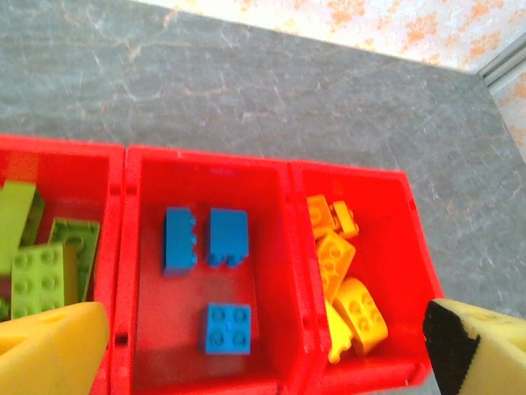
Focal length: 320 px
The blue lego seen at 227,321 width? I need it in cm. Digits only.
3.3

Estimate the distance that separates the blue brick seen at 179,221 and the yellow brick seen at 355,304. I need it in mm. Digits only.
172

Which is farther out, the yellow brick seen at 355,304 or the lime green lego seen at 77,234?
yellow brick

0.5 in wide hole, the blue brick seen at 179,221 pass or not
No

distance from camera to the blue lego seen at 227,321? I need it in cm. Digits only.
23.2

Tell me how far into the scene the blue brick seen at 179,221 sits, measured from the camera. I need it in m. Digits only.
0.257

